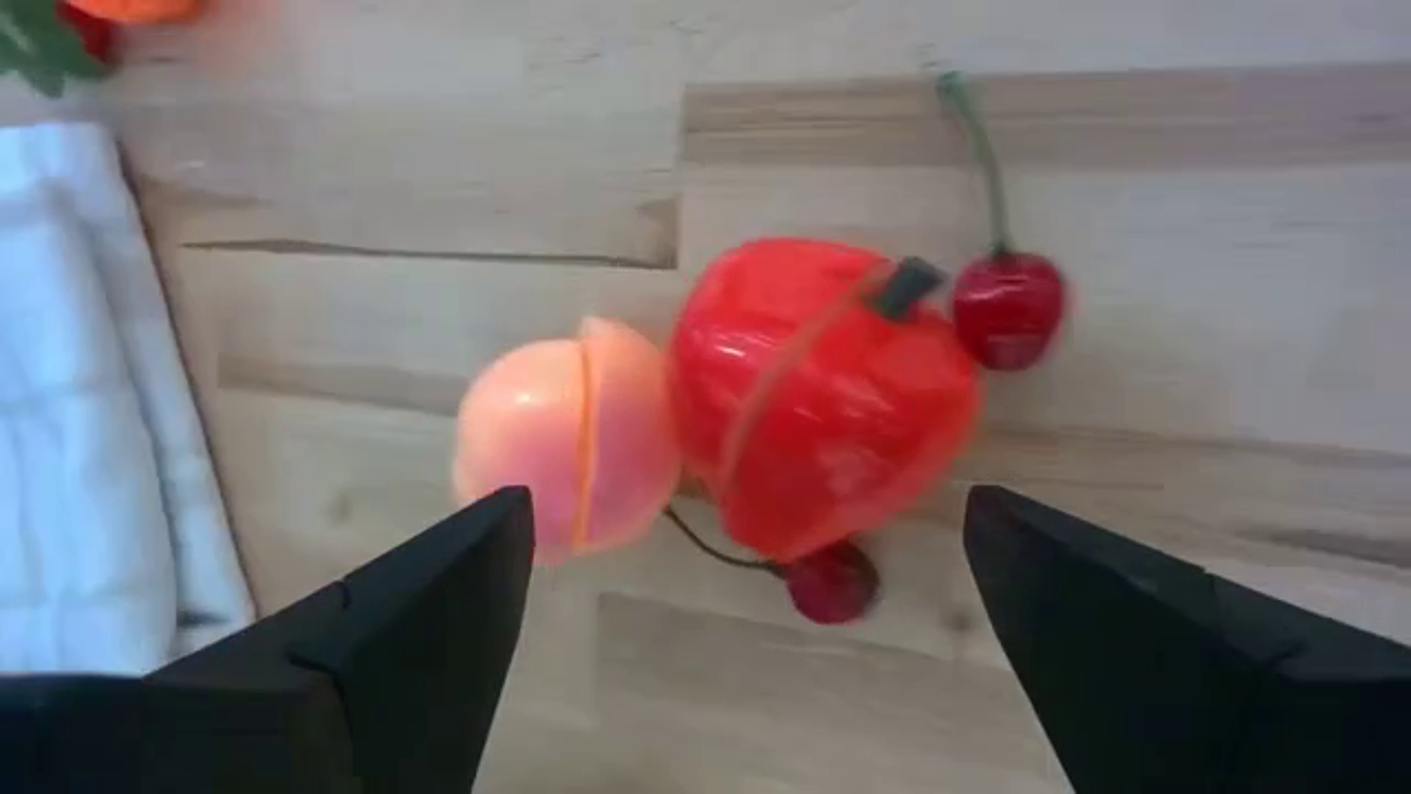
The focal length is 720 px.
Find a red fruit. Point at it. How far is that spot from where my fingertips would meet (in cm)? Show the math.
Where the fingertips would meet: at (772, 515), depth: about 10.9 cm
Red fruit: at (1010, 294), depth: about 13.9 cm
Forward = object depth - fingertip depth = 13.9 - 10.9 = 3.0 cm
Right of the fingertips: about 4.9 cm
Down from the fingertips: about -3.8 cm
Distance = sqrt(forward^2 + right^2 + down^2) = sqrt(3.0^2 + 4.9^2 + (-3.8)^2) = 6.9 cm
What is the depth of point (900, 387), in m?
0.123
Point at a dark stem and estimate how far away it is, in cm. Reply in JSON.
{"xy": [953, 80], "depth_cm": 15.3}
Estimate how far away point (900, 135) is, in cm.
15.8
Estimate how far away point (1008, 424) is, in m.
0.160
